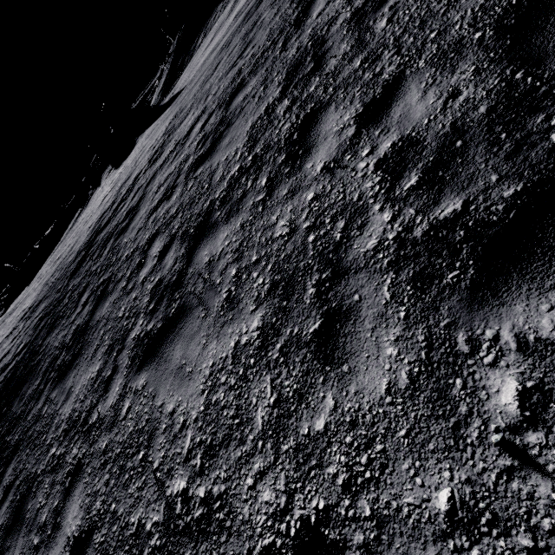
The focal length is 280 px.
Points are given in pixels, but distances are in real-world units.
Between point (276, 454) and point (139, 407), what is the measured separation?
2.35 m

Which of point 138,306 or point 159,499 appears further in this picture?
point 138,306

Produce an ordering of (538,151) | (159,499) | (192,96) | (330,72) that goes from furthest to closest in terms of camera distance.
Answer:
(192,96) > (330,72) > (159,499) > (538,151)

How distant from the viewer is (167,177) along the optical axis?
750 centimetres

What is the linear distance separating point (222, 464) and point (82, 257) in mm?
11891

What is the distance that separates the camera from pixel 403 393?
1.57m

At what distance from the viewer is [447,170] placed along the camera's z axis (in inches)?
77.2

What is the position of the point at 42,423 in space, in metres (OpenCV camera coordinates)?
(-4.96, 3.09, 5.87)

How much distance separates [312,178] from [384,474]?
263cm

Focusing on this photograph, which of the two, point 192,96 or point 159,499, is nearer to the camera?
point 159,499

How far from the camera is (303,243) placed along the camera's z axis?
8.77 feet

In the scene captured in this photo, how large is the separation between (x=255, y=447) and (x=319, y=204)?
219cm

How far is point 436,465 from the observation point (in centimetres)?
135

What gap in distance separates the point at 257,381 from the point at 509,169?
230 cm

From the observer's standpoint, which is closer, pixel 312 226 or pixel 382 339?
pixel 382 339

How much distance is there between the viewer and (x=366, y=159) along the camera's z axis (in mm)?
2564

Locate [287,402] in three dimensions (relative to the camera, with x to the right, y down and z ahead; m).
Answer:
(0.07, 0.93, 2.06)

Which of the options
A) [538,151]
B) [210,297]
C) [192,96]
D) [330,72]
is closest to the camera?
[538,151]

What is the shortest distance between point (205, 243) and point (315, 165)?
2.00 metres

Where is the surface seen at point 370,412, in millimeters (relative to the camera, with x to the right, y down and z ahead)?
(552, 799, 1645)

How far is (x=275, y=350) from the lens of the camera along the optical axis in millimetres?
2348

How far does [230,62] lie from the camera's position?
338 inches

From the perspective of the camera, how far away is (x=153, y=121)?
23266 mm
